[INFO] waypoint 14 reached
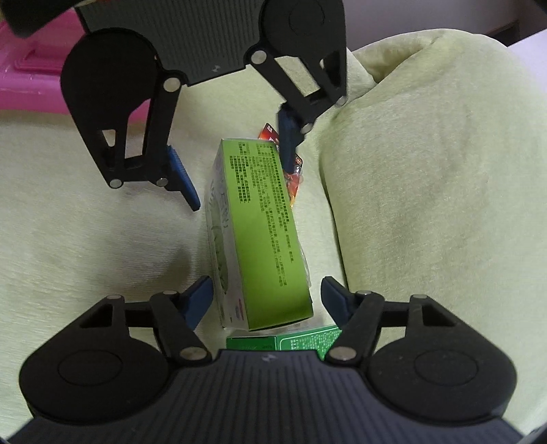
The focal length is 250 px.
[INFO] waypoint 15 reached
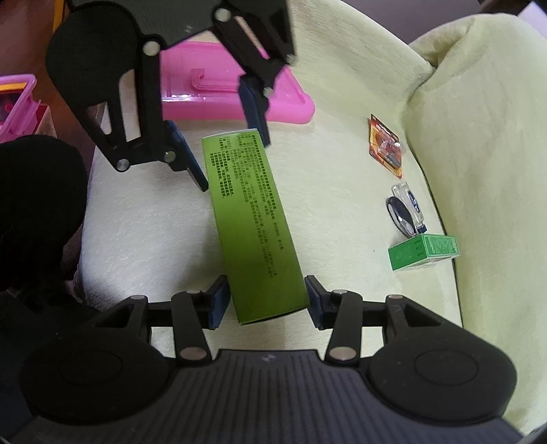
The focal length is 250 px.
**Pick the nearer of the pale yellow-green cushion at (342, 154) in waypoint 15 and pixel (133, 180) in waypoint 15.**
pixel (133, 180) in waypoint 15

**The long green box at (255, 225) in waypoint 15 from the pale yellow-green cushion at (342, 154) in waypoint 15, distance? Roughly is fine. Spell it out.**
two hundred fifty-nine millimetres

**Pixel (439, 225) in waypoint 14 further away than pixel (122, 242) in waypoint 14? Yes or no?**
yes

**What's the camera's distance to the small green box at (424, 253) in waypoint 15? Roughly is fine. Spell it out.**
two hundred fifty-six millimetres

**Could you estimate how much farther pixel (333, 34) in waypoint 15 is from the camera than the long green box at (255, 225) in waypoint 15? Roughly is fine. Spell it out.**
two hundred thirty-one millimetres

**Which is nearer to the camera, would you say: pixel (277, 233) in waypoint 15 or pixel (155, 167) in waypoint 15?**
pixel (277, 233) in waypoint 15

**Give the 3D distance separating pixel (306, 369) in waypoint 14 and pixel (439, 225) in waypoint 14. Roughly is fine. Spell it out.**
two hundred eighty-four millimetres

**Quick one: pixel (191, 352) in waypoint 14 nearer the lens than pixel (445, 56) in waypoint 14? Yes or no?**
yes

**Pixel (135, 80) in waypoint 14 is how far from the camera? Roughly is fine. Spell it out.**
seventy-one millimetres

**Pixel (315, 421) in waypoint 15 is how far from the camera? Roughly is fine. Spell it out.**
thirty-six millimetres

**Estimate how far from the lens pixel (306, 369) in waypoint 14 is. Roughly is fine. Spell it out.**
fifty-two millimetres

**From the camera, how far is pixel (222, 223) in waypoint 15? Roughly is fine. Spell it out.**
one hundred twenty-eight millimetres

